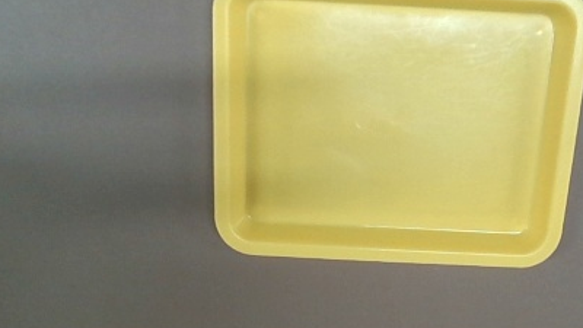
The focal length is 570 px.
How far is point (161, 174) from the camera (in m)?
0.553
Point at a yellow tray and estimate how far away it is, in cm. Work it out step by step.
Pixel: (395, 121)
Edge pixels: (215, 110), (576, 128)
Size in the image = sqrt((576 - 215)^2 + (128 - 110)^2) = 361 px
Real size ≈ 33.0 cm
Distance from the camera = focal length * real size / size in the image = 570 * 33.0 / 361 = 52.1 cm
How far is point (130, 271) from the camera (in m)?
0.578
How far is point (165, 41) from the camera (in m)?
0.522
